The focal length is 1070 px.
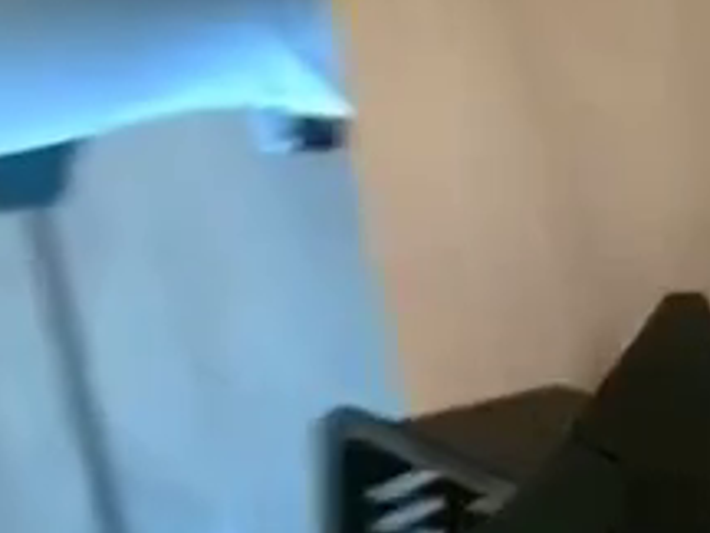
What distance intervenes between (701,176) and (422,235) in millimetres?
68

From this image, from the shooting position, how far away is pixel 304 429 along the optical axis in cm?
166.0

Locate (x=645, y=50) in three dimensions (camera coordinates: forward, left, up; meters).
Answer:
(0.177, -0.051, 0.038)

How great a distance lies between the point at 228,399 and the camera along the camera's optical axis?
1765 millimetres

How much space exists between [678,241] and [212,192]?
1.491 metres

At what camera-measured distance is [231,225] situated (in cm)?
163.7

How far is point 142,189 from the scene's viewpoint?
1763mm

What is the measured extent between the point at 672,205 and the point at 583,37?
0.114 ft

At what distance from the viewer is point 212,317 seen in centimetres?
173.3

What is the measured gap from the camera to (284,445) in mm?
1700

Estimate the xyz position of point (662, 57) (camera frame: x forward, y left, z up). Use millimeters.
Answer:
(175, -53, 36)

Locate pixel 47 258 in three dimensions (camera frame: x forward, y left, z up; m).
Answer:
(2.007, 0.507, 0.021)

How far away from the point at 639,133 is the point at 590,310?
0.122ft

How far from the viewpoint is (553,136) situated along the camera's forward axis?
196 millimetres

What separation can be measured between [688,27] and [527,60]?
3.5 cm

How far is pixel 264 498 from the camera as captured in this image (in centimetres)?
177.2

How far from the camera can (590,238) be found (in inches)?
7.71
